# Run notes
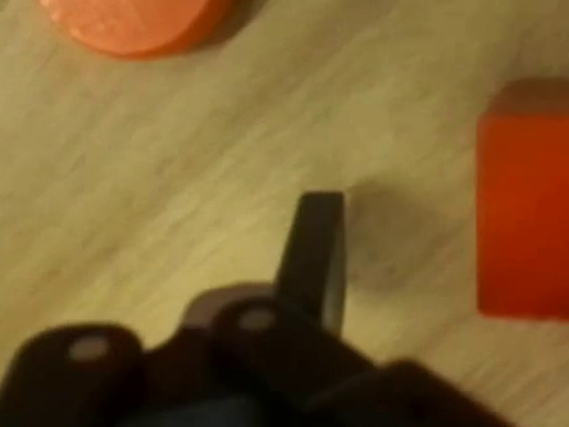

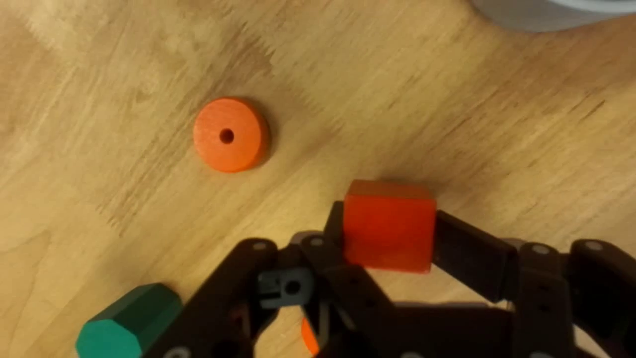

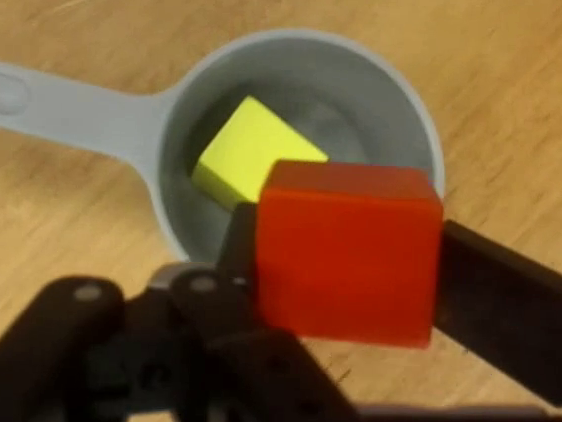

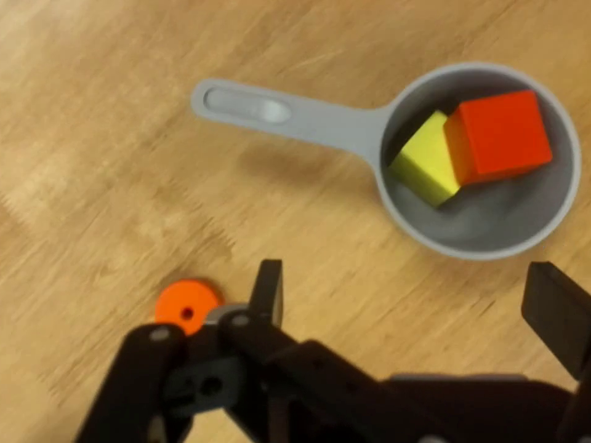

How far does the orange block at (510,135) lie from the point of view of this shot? 187 mm.
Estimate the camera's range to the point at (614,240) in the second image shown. 164 mm.
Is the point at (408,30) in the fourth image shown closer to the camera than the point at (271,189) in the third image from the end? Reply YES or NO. NO.
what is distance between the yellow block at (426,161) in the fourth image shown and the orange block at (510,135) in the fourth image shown 40 mm.
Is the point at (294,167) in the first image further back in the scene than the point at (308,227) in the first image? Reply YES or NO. YES.
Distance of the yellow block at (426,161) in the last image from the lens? 215 mm.
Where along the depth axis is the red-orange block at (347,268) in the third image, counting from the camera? 139 mm.
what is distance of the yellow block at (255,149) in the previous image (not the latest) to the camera 237 mm.
